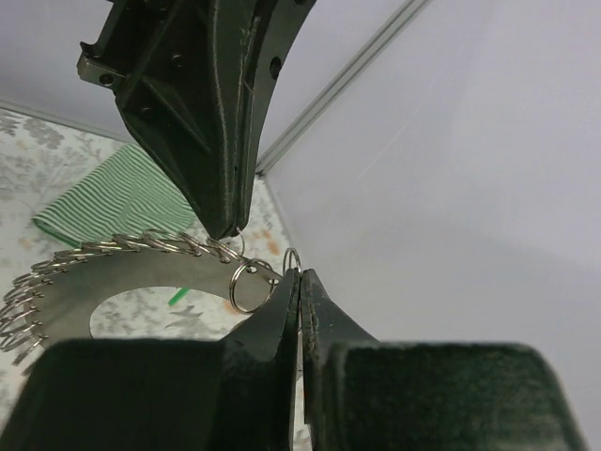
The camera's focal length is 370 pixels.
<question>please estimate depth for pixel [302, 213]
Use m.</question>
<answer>0.965</answer>
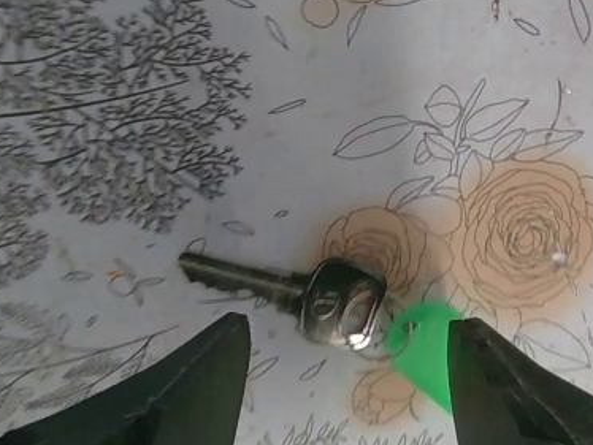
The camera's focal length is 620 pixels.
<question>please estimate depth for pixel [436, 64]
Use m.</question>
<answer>0.148</answer>
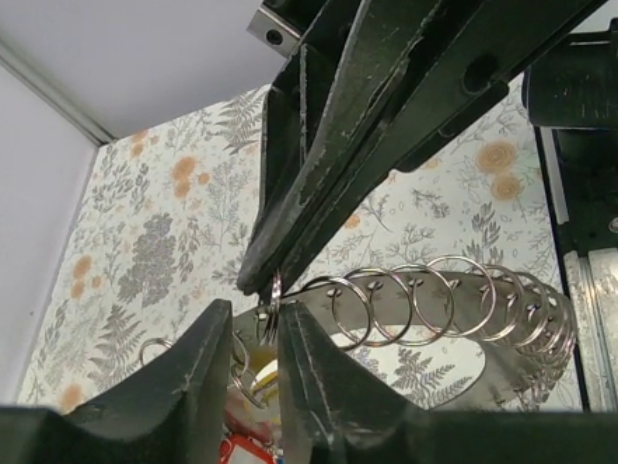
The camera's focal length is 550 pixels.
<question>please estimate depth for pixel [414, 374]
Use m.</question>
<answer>0.499</answer>
